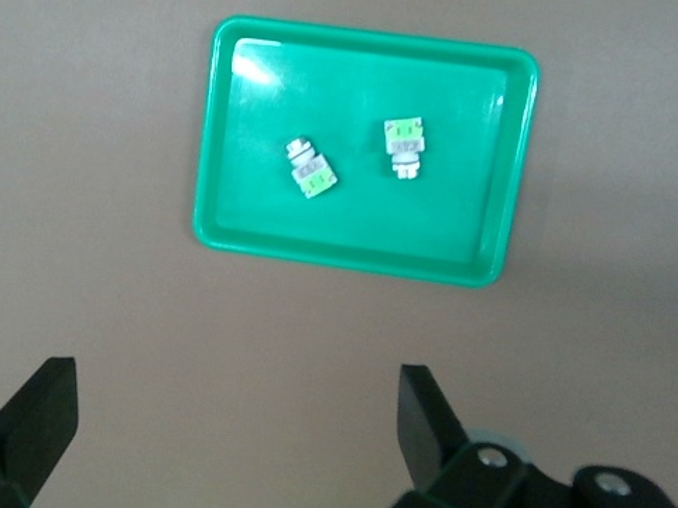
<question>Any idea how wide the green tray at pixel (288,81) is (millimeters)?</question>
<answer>Probably around 334 mm.</answer>
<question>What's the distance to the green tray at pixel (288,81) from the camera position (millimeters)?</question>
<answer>About 595 mm.</answer>
